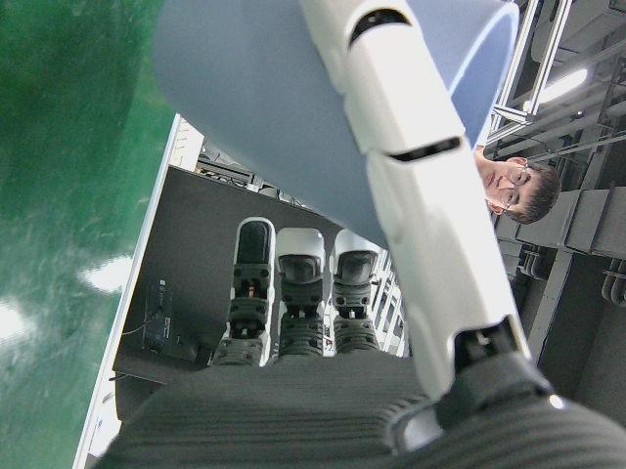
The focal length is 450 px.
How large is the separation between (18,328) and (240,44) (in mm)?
137

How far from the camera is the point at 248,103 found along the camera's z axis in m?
0.143

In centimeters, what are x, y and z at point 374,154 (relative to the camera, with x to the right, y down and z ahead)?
(1.2, -1.6, 8.9)

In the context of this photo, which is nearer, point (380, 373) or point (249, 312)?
point (380, 373)

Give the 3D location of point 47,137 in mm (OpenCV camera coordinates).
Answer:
(-93, -35, 158)

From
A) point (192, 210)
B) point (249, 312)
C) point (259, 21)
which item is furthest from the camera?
point (192, 210)

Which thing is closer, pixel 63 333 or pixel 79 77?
pixel 79 77

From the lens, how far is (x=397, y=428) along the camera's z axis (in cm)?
8.4

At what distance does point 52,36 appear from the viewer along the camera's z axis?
0.146 metres

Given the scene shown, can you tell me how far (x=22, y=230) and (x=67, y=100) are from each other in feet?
0.162

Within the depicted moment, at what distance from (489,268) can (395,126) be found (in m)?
0.031

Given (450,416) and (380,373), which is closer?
(450,416)

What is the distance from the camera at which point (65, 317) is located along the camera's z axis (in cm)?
20.8

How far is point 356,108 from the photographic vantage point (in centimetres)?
9.1

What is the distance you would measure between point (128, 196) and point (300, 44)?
0.147 m

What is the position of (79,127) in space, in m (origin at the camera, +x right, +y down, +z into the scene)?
(-0.091, -0.043, 0.175)

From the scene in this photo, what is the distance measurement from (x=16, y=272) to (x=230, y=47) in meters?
0.111

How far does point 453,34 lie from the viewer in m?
0.105

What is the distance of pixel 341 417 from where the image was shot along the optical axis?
0.288ft

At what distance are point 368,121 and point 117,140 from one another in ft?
0.516

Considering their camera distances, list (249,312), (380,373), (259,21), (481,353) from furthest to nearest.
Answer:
(249,312)
(259,21)
(380,373)
(481,353)

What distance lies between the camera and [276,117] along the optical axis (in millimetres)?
139

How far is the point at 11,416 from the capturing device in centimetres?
18.9
